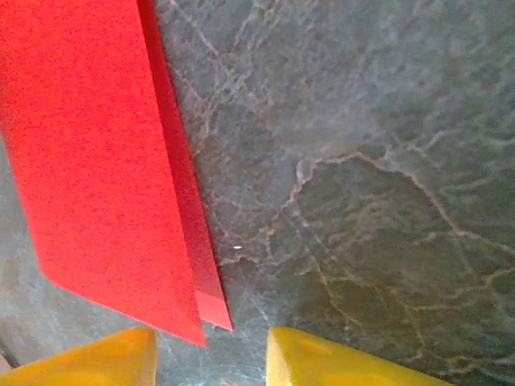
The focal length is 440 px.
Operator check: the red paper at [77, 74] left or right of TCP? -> Left
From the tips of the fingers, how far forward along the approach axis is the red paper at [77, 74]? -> 4.0 centimeters
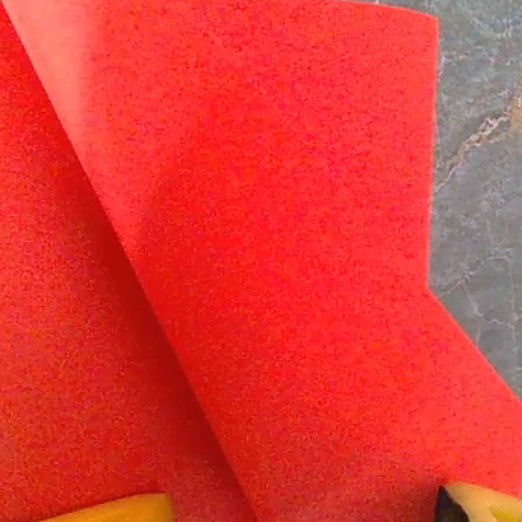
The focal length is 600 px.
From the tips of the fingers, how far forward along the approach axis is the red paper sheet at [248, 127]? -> 1.2 centimeters
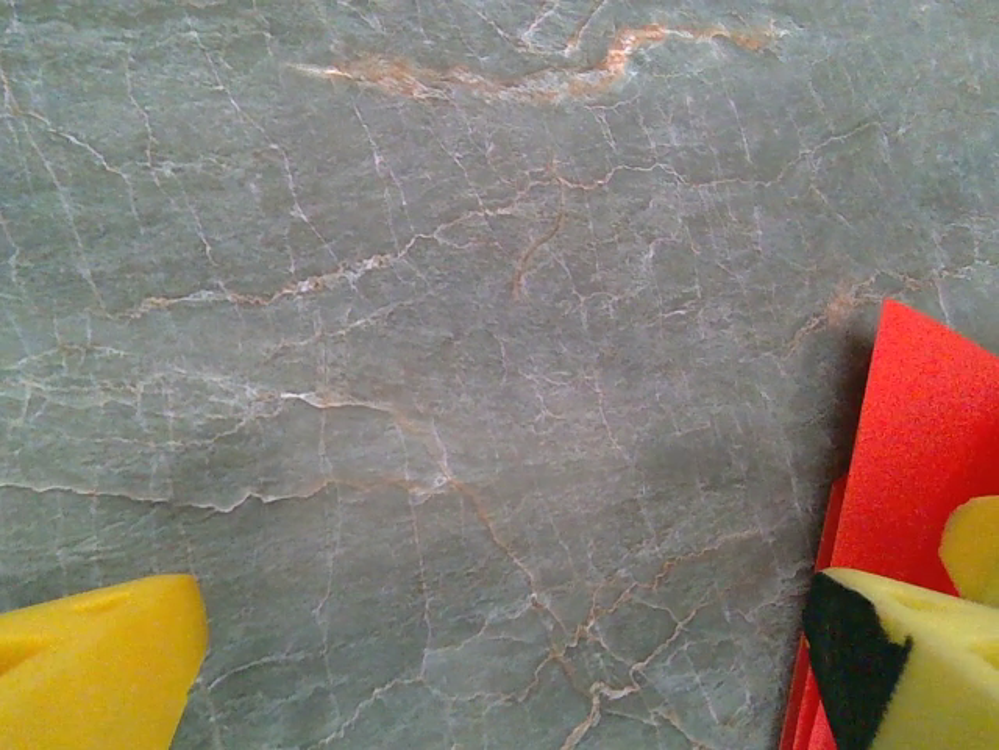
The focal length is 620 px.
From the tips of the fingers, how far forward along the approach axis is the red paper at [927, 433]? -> 10.2 centimeters
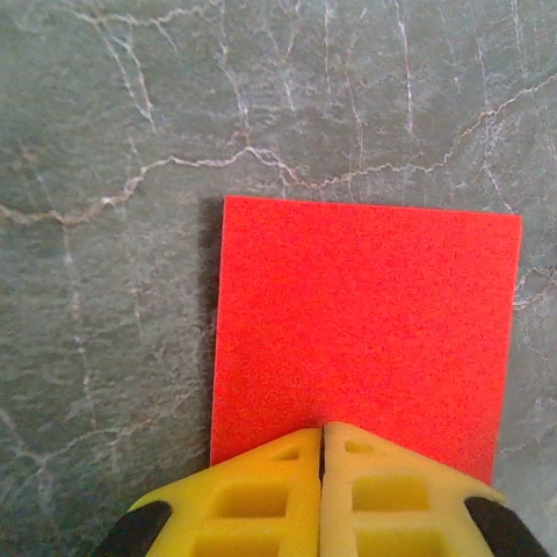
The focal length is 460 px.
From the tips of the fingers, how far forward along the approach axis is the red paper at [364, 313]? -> 0.9 centimeters
